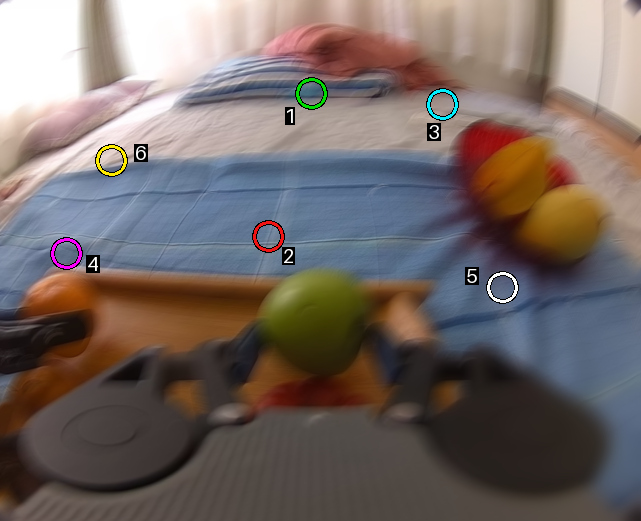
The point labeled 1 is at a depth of seventy-seven centimetres.
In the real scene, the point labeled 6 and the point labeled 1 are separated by fifty-six centimetres, point to point.
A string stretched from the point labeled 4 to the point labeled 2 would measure twenty-five centimetres.
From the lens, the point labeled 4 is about twenty-seven centimetres away.
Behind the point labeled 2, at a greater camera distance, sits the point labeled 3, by forty-nine centimetres.
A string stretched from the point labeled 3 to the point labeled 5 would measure seventy-six centimetres.
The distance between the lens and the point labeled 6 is fifty-four centimetres.
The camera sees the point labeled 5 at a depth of twenty-four centimetres.
